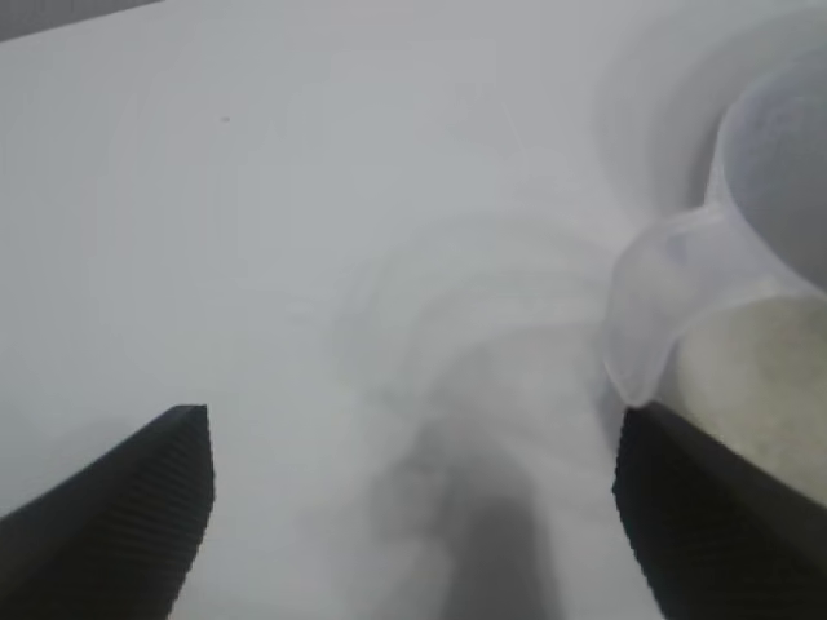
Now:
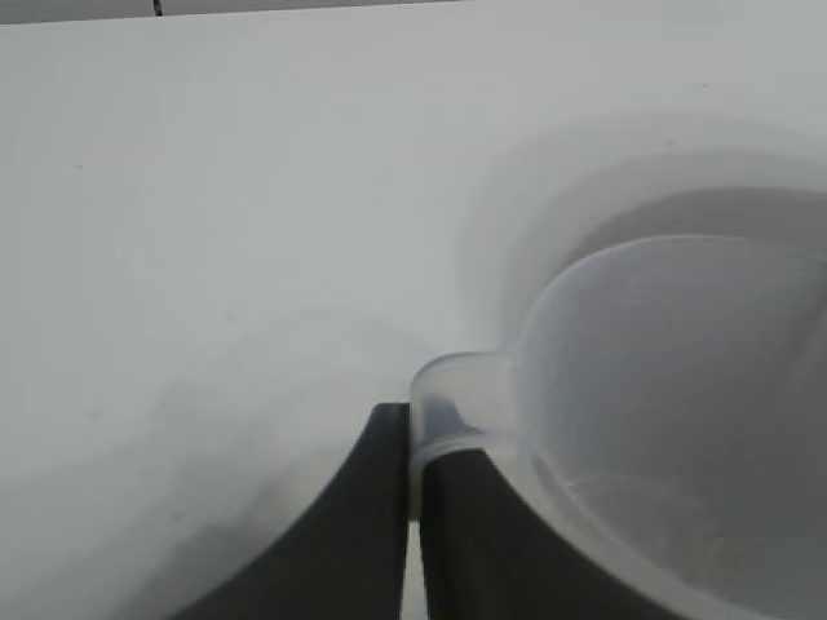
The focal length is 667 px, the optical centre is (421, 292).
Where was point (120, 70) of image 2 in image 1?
[244, 41]
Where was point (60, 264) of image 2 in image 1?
[231, 217]
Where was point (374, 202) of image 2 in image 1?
[504, 121]
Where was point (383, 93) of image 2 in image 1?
[493, 18]
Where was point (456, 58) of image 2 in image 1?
out of view
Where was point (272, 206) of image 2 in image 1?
[407, 139]
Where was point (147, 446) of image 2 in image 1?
[342, 360]
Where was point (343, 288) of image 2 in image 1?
[490, 204]
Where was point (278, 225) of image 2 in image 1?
[417, 156]
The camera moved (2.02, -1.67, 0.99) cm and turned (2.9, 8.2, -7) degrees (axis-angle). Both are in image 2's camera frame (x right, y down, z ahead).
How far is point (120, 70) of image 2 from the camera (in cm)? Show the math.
Match in image 1: (244, 41)
Lens distortion: small
Without the rotation = (244, 41) rotated by (-2.9, -8.2, 7) degrees = (173, 42)
Disparity in x = 173 - 120 = 53 px
Pixels from centre = 173 - 421 = -248 px
Depth = (focal length * move right - pixels from centre * move ahead) / disparity = (667 * 2.02 - (-248) * 0.99) / 53 = (1347.34 - (-245.52)) / 53 = 1592.86 / 53 = 30.1 cm
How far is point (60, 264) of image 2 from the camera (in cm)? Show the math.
Match in image 1: (231, 217)
Lens distortion: small
Without the rotation = (231, 217) rotated by (-2.9, -8.2, 7) degrees = (133, 218)
Disparity in x = 133 - 60 = 73 px
Pixels from centre = 133 - 421 = -288 px
Depth = (focal length * move right - pixels from centre * move ahead) / disparity = (667 * 2.02 - (-288) * 0.99) / 73 = (1347.34 - (-285.12)) / 73 = 1632.46 / 73 = 22.4 cm
